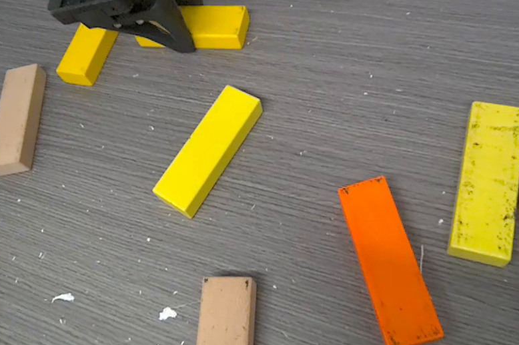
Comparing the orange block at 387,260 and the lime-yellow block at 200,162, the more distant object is the lime-yellow block.
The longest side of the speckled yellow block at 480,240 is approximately 89 mm.
